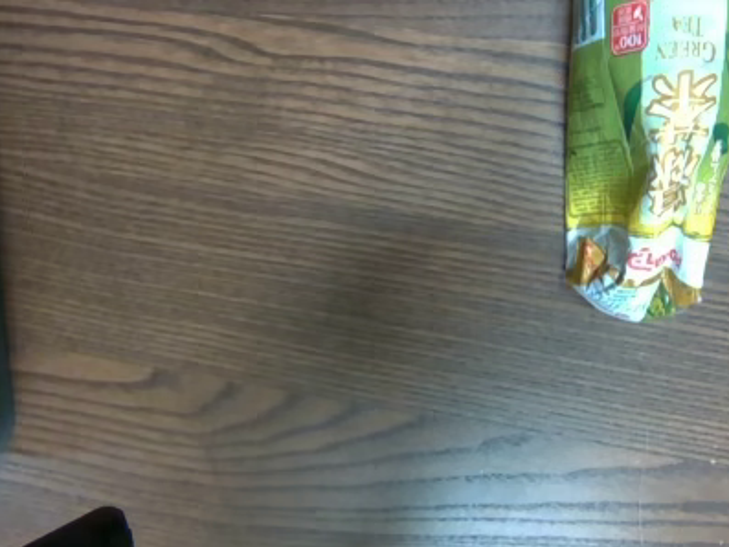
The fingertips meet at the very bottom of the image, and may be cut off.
Query: How far is the green packet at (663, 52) from where the picture was taken? In centimeters, please.
Result: 18.6 cm.
Query: Is the green packet to the gripper's left or to its right?
Result: Right.
Query: Per the end effector's camera, does it need to go up or down to point at the green packet?
Result: Up.
